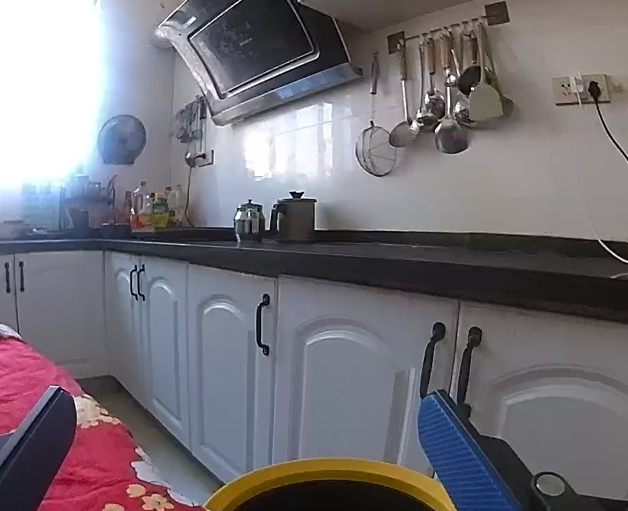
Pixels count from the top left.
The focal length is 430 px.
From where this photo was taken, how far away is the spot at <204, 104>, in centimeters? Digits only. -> 216.5
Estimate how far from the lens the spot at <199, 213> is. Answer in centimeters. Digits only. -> 217.6
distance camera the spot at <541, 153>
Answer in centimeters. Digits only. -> 94.8
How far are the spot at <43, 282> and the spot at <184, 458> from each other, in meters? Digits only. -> 0.966
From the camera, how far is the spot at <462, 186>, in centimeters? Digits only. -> 113.4
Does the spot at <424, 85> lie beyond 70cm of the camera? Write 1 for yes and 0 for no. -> 1
